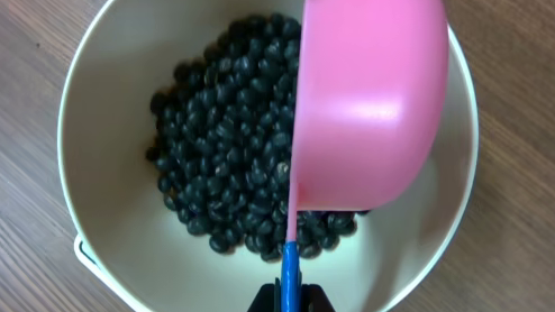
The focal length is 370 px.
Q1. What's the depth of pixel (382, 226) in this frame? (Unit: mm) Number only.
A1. 177

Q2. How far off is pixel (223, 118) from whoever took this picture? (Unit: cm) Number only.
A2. 19.0

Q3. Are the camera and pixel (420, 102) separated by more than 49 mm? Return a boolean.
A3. true

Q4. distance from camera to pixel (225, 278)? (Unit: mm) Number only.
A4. 180

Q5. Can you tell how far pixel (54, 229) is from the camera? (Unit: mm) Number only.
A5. 270

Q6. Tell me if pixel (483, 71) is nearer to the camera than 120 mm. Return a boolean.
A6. false

